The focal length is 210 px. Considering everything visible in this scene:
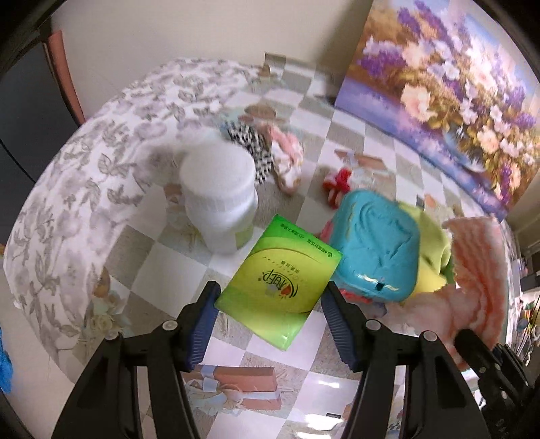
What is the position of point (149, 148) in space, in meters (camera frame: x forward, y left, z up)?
(0.250, 0.175, 0.122)

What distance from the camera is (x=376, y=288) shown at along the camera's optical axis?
0.12 meters

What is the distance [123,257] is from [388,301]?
25.7 cm

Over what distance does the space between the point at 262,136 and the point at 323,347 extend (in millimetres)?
233

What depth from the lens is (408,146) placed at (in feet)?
1.09

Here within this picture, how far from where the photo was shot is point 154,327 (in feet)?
0.55

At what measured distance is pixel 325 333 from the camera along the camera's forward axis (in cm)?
18.6

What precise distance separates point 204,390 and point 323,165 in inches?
12.04

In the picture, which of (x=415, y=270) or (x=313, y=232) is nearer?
(x=415, y=270)

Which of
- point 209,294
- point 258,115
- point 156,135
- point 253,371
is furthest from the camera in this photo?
point 258,115

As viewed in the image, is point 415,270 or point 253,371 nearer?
point 415,270

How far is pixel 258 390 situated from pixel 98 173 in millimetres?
351

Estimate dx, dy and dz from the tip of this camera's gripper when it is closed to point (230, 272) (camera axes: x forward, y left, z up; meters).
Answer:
(0.069, 0.038, -0.005)

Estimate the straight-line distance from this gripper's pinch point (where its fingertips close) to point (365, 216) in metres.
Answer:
0.09

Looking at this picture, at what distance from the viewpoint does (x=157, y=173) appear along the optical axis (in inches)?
9.24

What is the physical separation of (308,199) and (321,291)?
158mm

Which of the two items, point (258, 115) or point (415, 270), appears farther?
point (258, 115)

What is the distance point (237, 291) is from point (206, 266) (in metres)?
0.11

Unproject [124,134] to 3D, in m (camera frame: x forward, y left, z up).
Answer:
(0.258, 0.245, 0.164)

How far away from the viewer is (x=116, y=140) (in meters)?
0.25

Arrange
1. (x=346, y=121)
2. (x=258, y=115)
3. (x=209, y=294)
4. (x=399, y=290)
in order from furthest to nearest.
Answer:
(x=346, y=121) > (x=258, y=115) > (x=399, y=290) > (x=209, y=294)

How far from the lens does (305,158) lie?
0.892ft

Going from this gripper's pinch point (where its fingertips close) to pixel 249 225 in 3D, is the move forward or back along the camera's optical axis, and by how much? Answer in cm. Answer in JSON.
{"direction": "forward", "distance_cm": 3.7}

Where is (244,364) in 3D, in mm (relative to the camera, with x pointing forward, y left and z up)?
(166, 23, -124)

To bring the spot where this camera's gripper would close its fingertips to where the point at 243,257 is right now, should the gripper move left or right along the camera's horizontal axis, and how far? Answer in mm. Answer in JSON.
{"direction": "left", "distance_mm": 26}

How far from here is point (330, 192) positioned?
0.24m

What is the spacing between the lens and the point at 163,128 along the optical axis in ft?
0.88
